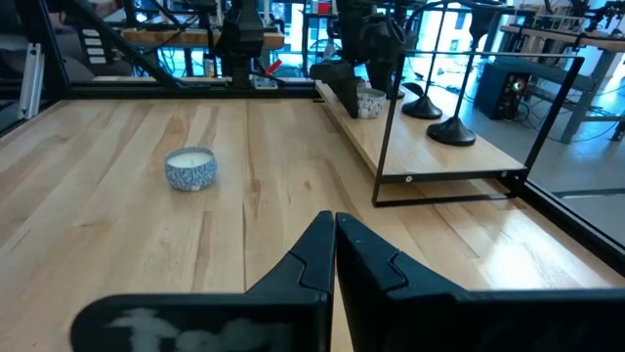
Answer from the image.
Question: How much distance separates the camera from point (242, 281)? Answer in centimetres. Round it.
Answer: About 28 cm

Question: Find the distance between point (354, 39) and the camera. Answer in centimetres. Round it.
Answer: About 46 cm

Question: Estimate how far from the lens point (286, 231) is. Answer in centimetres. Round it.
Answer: About 34 cm

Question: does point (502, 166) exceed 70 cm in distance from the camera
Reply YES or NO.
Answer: NO

